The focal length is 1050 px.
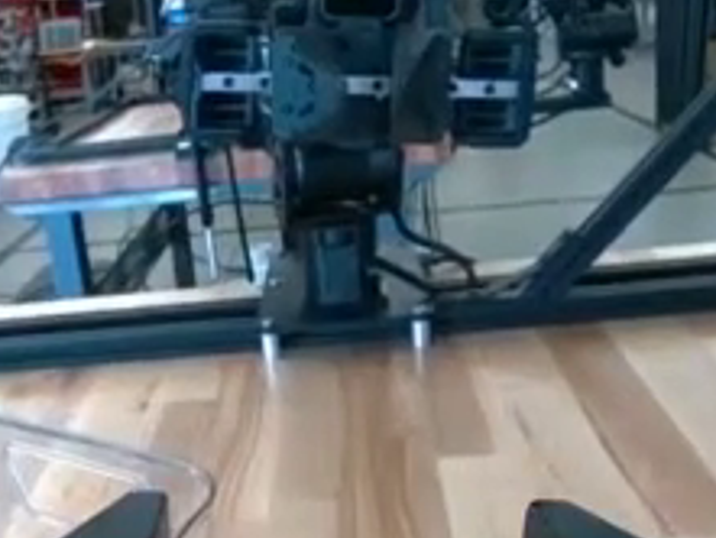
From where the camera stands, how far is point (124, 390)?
70.8cm

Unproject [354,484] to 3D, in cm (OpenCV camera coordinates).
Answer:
(-0.3, 11.3, 54.2)

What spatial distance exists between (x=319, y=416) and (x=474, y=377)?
107 mm

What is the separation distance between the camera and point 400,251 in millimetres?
846

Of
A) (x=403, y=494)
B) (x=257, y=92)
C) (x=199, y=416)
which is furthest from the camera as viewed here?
(x=199, y=416)

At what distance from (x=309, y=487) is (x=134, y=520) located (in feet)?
1.502

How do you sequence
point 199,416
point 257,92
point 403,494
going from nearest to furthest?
point 403,494
point 257,92
point 199,416

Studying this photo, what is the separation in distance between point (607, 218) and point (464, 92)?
20.9 centimetres

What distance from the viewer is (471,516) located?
1.634 ft

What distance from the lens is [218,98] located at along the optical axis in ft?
1.917

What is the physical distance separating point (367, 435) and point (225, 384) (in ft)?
0.448

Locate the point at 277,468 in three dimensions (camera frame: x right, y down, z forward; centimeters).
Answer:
(-4.5, 10.9, 56.7)

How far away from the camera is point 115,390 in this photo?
0.709 m

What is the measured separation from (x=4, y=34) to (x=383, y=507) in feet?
13.928

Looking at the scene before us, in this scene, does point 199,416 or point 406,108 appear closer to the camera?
point 406,108

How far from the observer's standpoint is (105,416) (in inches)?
26.09

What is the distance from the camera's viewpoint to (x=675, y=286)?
2.521ft

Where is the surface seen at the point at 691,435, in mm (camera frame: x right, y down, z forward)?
(174, 89, 563)

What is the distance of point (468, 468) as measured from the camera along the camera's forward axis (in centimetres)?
54.9

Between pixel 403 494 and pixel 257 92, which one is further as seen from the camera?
pixel 257 92

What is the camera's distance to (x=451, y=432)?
0.592 meters

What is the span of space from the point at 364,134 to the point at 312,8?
7.5 centimetres
